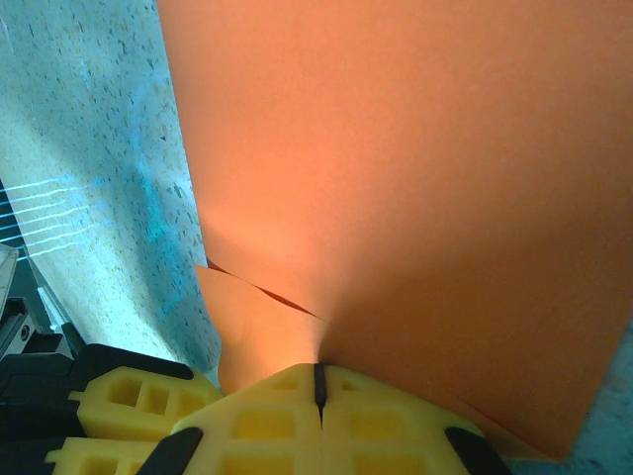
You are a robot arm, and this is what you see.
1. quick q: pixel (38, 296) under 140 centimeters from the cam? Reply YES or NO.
YES.
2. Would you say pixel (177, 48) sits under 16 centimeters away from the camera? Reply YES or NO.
YES.
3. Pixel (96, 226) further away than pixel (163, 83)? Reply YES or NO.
YES.
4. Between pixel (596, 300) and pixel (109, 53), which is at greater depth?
Pixel (109, 53).
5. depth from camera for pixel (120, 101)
About 13.1 centimeters.
